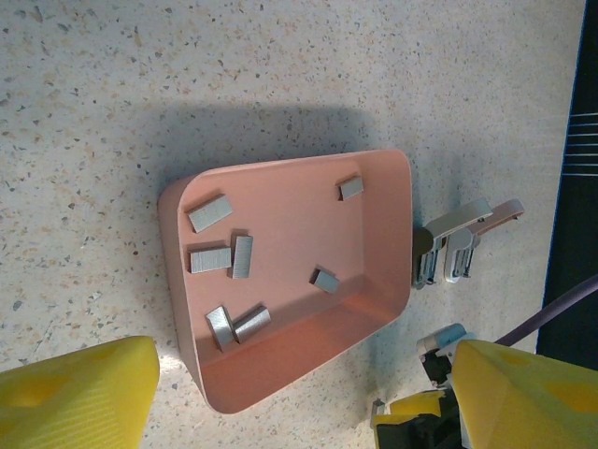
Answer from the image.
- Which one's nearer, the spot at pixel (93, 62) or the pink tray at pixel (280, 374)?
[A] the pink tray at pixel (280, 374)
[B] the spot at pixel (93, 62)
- B
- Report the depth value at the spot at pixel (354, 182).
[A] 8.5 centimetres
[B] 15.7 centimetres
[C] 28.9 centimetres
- C
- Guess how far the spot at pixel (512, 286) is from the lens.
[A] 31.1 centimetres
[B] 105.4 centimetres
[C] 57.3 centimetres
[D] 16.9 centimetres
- C
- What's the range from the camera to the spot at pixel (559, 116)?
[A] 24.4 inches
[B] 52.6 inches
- A
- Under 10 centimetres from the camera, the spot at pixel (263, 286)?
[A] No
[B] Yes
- A
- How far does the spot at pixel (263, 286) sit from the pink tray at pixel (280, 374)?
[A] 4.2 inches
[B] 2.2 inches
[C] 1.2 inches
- B
